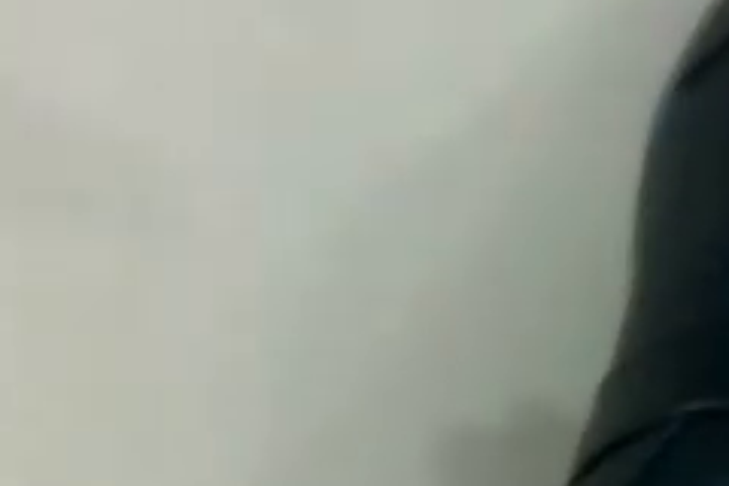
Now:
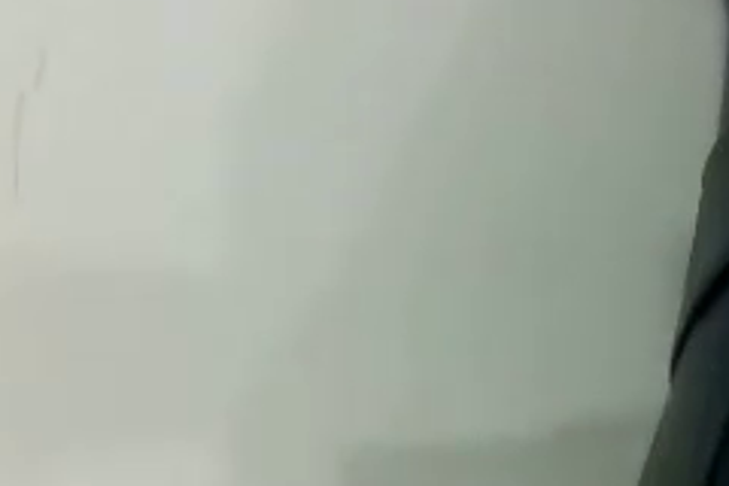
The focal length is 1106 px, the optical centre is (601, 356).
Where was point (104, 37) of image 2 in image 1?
[209, 224]
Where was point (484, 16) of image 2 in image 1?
[472, 257]
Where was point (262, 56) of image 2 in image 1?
[318, 259]
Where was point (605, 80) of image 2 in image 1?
[546, 312]
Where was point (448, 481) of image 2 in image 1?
out of view
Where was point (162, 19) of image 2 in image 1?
[252, 220]
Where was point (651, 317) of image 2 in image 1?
[555, 475]
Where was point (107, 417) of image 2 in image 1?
out of view
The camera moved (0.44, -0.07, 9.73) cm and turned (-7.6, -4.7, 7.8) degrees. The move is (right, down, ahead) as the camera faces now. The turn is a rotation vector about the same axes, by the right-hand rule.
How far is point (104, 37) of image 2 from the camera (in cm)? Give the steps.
Same point in image 1: (209, 224)
Lens distortion: too large to triangulate
Depth by eye ≈ 18.6 cm
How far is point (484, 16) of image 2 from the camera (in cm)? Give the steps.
Same point in image 1: (472, 257)
Lens distortion: too large to triangulate
Depth by eye ≈ 19.2 cm
